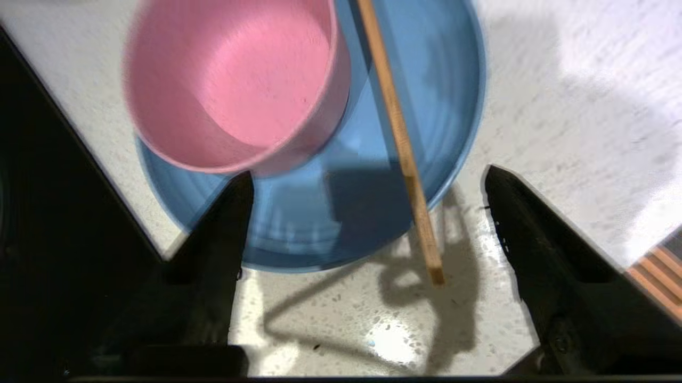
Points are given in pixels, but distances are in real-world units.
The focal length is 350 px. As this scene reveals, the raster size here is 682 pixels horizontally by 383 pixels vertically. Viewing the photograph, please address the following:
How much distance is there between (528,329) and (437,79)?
0.134 m

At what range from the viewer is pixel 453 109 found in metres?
0.173

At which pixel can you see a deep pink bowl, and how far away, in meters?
(240, 80), 0.219 meters

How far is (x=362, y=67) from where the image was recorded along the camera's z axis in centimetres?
19.9

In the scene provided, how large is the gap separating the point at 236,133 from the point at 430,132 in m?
0.117

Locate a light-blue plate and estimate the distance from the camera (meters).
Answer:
[298, 234], 0.197 meters

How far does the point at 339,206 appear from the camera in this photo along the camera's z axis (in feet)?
0.640

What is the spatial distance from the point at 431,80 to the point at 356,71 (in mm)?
45

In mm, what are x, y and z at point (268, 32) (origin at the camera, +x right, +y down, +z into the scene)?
(-45, -103, 215)

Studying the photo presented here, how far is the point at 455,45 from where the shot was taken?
17.4cm

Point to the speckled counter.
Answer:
(559,106)

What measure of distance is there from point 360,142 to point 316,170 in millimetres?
30

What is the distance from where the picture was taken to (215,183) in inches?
8.32

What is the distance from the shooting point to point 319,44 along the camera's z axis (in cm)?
20.4

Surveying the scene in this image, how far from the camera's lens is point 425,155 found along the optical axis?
0.179 metres

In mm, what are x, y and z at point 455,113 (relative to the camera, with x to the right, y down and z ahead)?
(57, -41, 171)

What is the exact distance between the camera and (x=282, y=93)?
0.210 m
